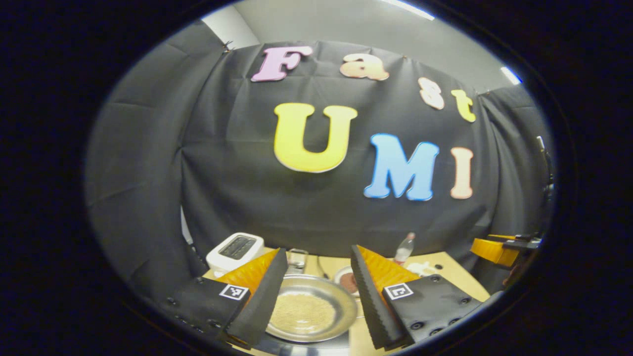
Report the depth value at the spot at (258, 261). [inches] The spot at (258, 261) lies at roughly 4.2 inches from the camera.
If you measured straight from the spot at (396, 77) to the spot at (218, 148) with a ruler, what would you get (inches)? The Euclidean distance from the spot at (396, 77) to the spot at (218, 148) measures 37.9 inches.
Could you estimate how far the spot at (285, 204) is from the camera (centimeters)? Seen from the camera, the spot at (285, 204) lies at a depth of 65.0 centimeters.
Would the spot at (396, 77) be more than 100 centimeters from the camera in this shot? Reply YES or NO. NO
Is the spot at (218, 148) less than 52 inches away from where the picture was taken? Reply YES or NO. YES
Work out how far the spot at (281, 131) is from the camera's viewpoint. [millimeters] The spot at (281, 131) sits 603 millimeters from the camera.
